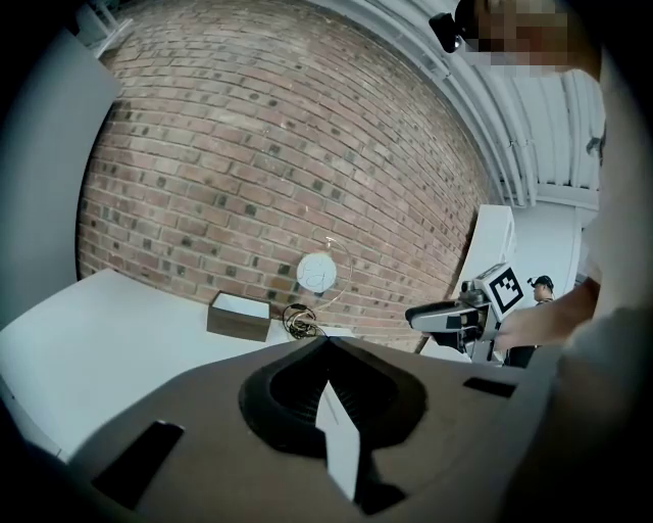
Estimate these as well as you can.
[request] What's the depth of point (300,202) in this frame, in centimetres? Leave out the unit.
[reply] 54.8
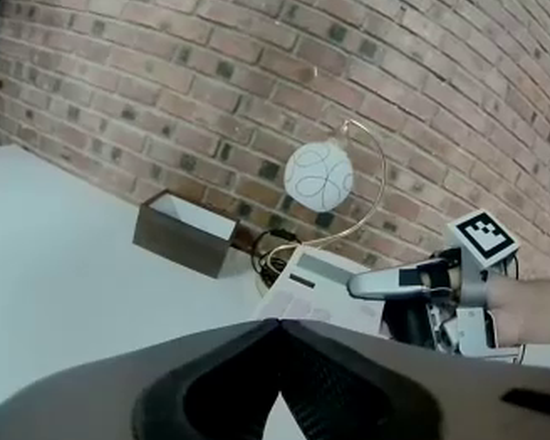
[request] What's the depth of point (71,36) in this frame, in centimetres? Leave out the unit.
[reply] 45.8
